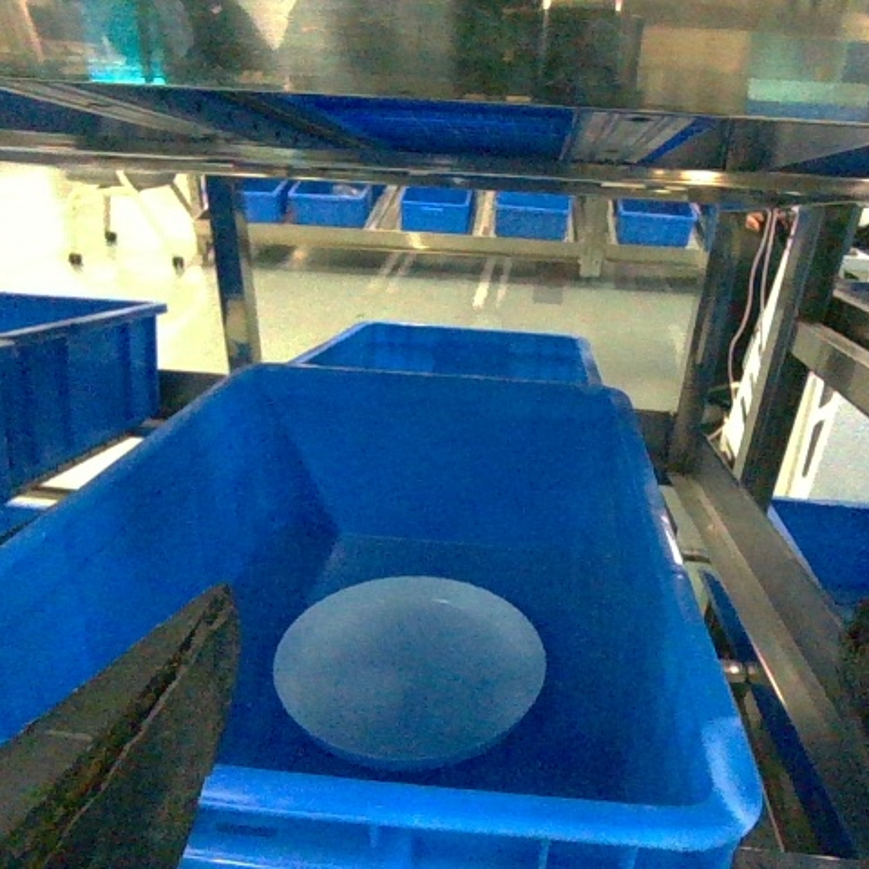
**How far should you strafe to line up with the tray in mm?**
60 mm to the left

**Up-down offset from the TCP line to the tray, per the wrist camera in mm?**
327 mm down

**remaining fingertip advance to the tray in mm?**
291 mm

